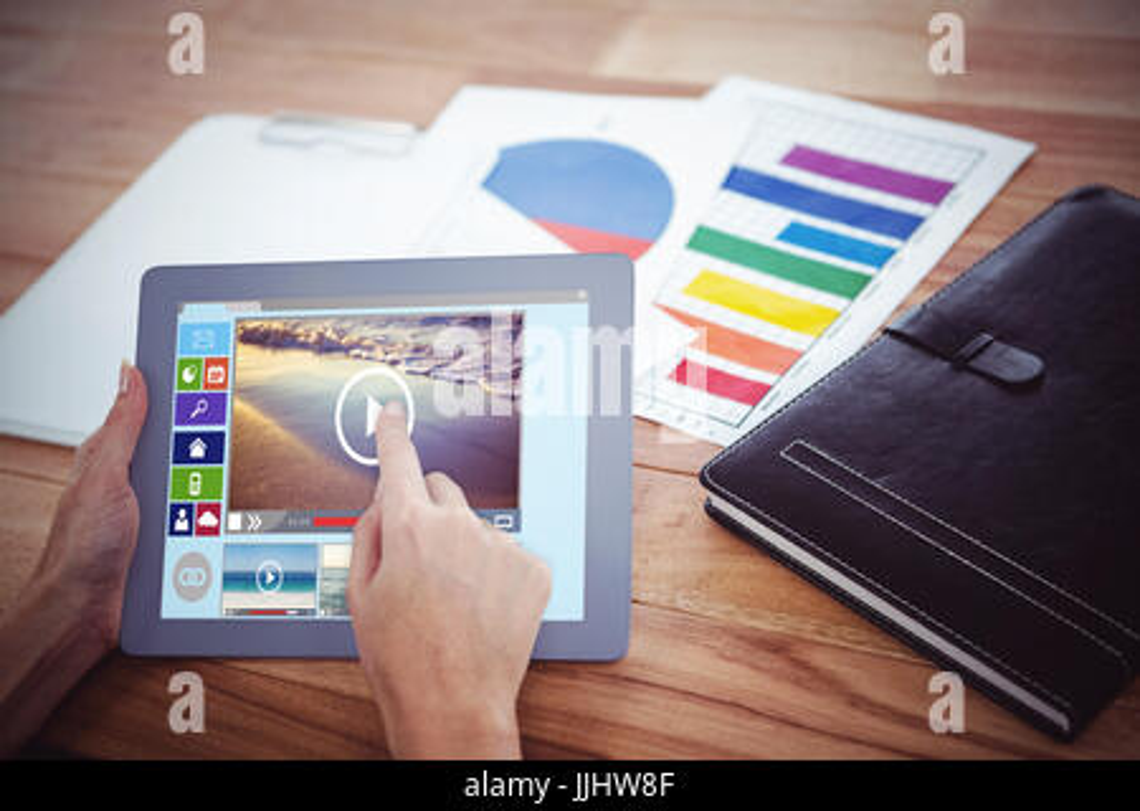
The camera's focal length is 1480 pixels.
* **true width of the tablet:** 7.1 inches
* **the tablet observed depth:** 27.0 inches
